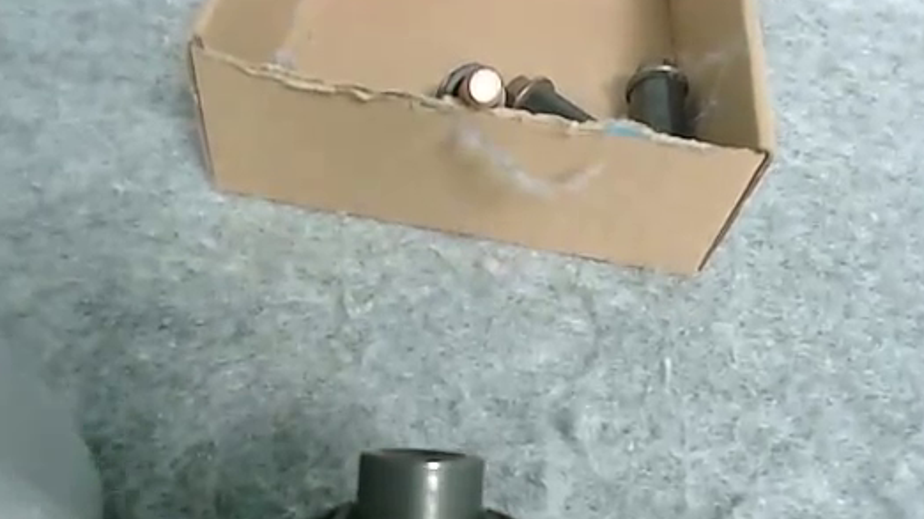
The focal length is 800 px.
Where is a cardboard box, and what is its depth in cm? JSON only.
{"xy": [321, 50], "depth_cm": 27.7}
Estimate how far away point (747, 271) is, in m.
0.25
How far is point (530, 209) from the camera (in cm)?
22.7
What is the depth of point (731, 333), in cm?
23.4
